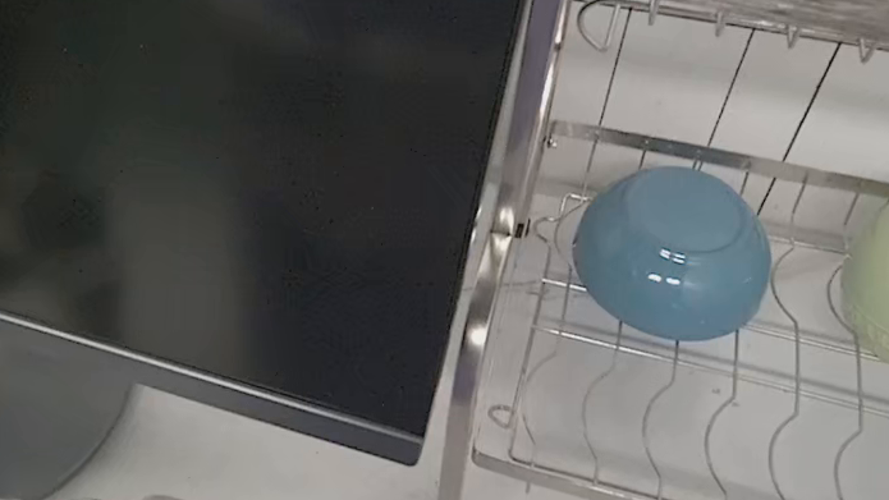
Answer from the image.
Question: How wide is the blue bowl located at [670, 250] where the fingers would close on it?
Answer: 10.9 cm.

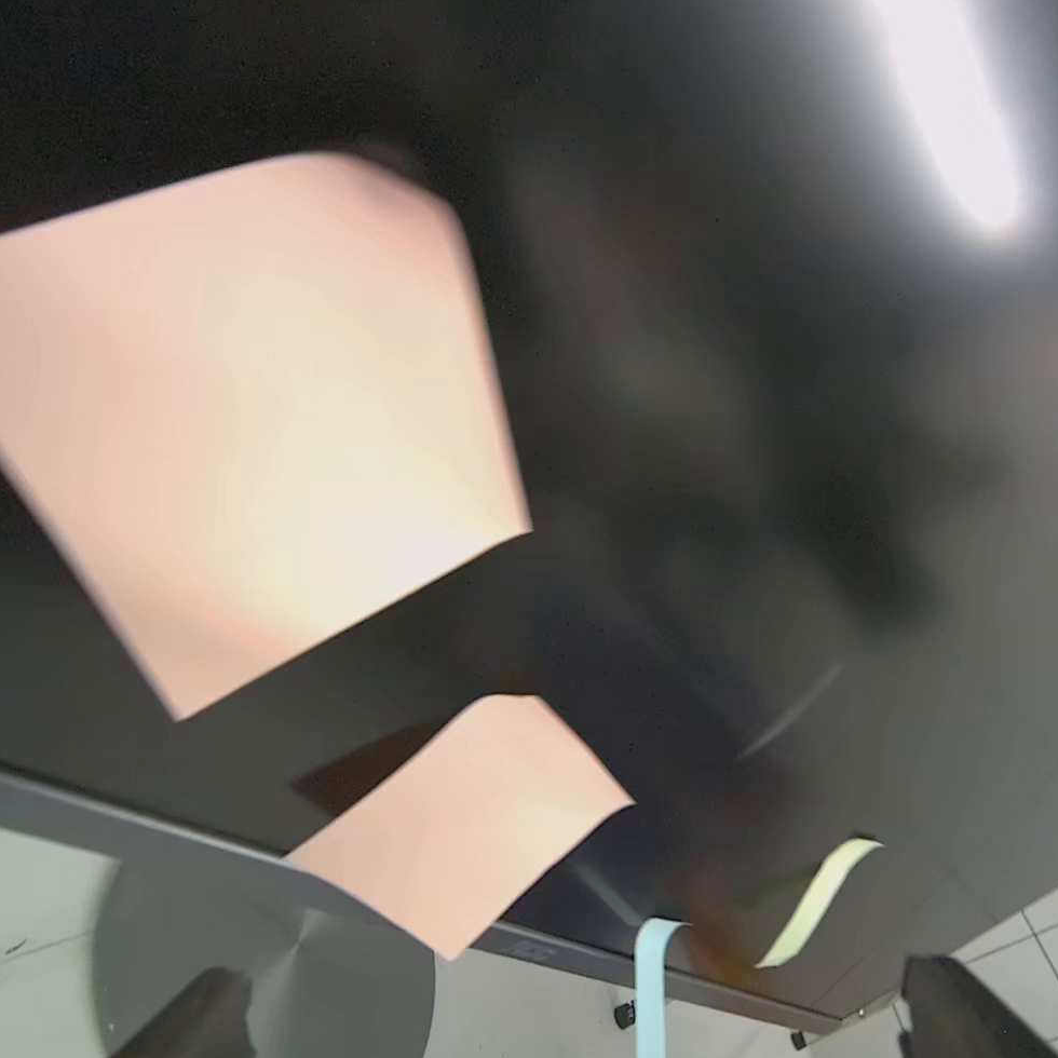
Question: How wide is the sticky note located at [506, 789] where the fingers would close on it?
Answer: 7.7 cm.

